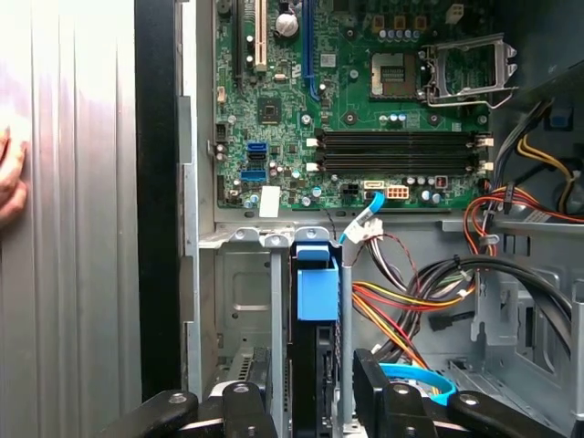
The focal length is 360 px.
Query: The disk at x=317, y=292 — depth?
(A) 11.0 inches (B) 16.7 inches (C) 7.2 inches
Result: (C) 7.2 inches
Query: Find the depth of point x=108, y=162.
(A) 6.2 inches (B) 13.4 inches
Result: (B) 13.4 inches
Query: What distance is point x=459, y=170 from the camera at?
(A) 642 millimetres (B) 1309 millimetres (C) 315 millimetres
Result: (C) 315 millimetres
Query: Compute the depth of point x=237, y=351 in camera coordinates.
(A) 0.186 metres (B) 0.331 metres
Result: (B) 0.331 metres
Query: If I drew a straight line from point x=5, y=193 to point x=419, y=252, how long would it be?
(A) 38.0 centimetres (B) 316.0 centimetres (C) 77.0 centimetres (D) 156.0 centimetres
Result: (A) 38.0 centimetres
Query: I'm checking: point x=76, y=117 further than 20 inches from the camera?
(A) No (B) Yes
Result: (A) No
